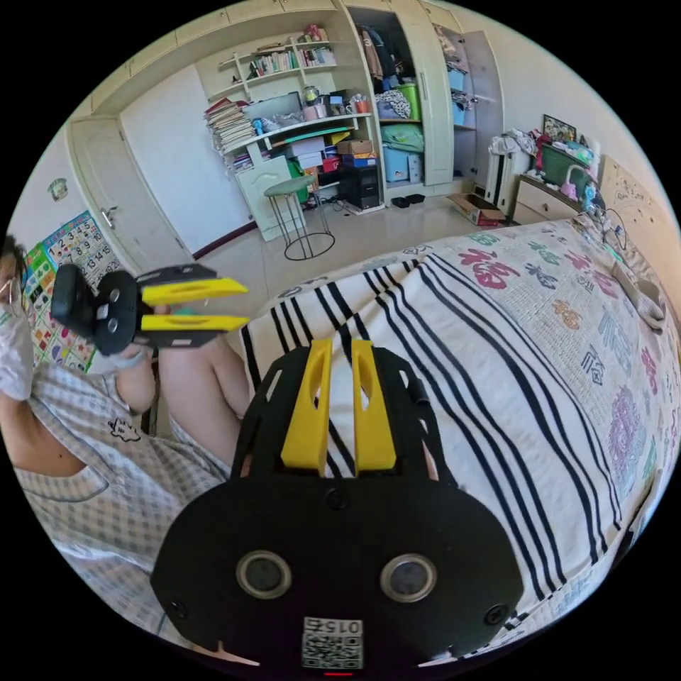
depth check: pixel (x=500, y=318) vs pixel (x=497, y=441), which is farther Pixel (x=500, y=318).
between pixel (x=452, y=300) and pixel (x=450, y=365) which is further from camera Pixel (x=452, y=300).
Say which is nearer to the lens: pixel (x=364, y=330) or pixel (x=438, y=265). Pixel (x=364, y=330).
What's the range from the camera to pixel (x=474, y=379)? 206 millimeters.
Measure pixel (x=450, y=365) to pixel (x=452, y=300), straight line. 114 millimeters.
